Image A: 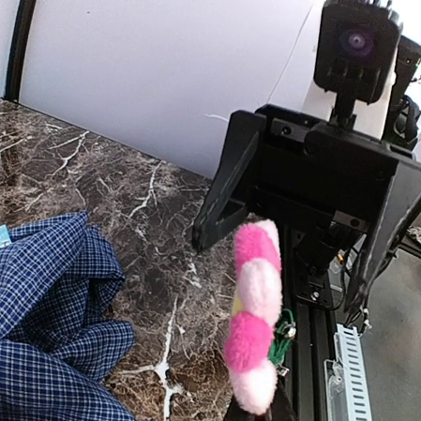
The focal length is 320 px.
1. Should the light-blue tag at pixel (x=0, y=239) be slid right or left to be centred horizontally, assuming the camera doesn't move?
Right
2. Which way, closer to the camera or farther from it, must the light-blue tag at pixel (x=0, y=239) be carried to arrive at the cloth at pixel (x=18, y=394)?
Closer
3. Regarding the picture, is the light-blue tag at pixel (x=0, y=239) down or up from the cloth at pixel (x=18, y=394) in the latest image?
Up
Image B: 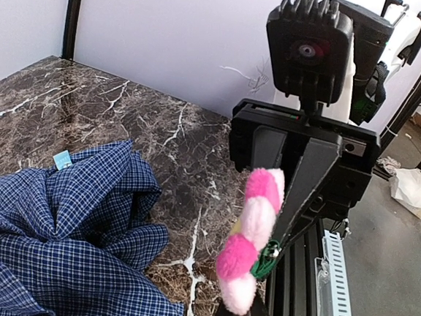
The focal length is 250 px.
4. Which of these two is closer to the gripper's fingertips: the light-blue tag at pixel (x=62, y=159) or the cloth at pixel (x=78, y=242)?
The cloth
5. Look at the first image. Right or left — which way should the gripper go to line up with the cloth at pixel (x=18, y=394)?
Left
